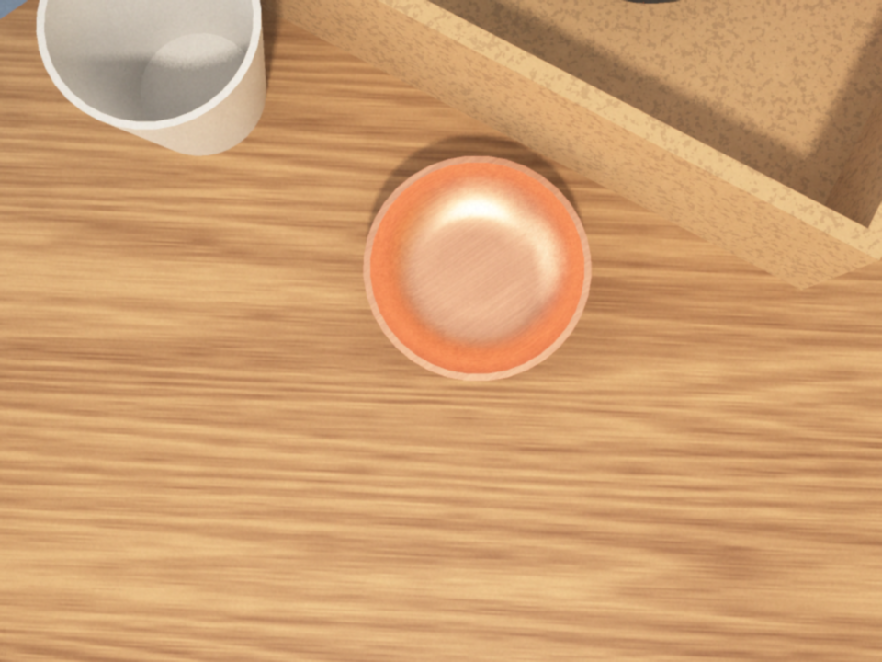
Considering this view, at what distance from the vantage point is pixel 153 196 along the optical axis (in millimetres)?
423

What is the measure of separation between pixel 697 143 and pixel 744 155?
0.086 meters

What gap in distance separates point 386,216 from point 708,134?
0.160 metres

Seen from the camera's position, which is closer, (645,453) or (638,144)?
(638,144)

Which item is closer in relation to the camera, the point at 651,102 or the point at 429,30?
the point at 429,30

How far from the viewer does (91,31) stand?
38.3cm

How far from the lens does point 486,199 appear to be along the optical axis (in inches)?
16.30

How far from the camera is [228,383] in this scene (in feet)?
1.358

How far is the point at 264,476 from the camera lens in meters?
0.409

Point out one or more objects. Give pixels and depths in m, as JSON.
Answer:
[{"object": "bowl", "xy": [477, 268], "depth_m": 0.415}]

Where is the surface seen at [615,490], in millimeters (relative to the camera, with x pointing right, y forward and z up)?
(80, 408, -73)

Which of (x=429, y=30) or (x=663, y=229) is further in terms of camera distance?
(x=663, y=229)

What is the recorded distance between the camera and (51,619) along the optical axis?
15.85 inches

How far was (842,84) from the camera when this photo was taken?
425mm

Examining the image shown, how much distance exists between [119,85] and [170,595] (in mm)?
233

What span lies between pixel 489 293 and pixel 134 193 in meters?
0.176

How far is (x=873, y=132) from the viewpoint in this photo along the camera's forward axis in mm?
403

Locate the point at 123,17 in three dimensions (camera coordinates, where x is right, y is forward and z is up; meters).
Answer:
(-0.142, 0.396, 0.140)
